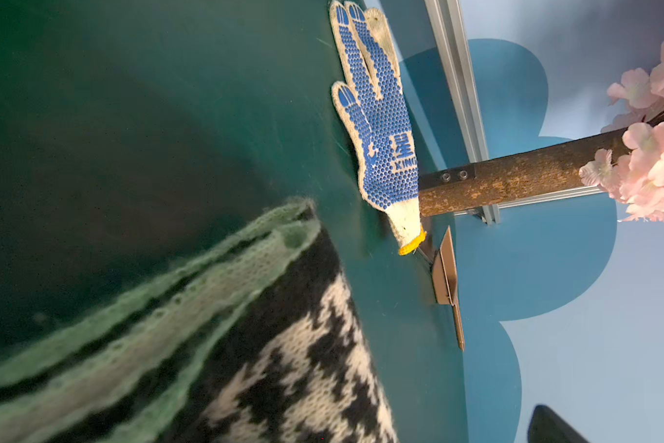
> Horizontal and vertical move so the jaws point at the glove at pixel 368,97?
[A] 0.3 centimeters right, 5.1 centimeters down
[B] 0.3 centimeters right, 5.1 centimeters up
B
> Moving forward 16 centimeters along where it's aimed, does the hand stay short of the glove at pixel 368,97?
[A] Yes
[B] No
A
